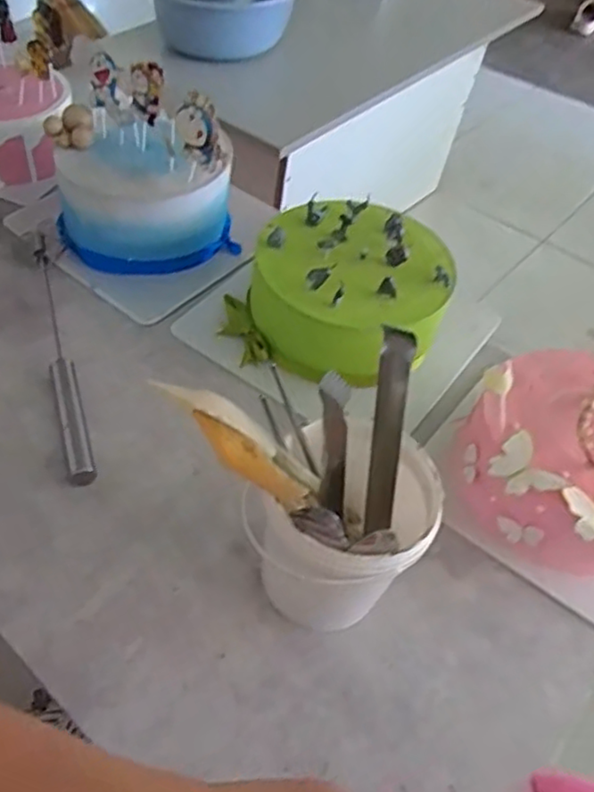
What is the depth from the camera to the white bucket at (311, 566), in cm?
46.9
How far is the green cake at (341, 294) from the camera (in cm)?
66.3
